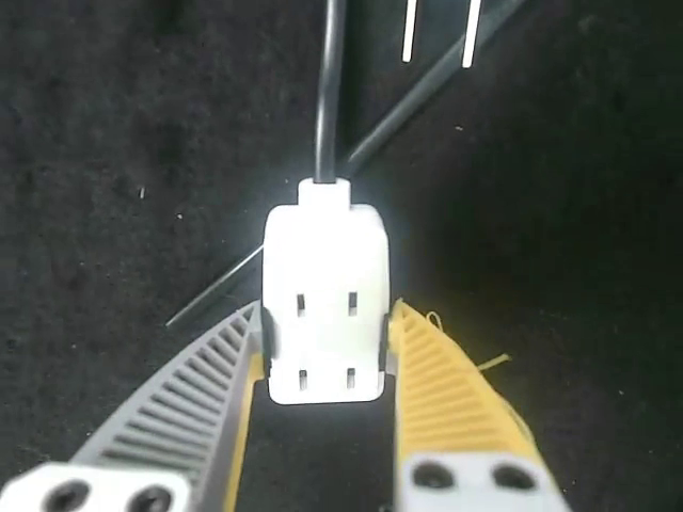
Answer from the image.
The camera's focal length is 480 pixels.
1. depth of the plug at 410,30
4.1 inches.
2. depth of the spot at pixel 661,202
4.7 inches.
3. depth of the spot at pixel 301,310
4.5 inches.
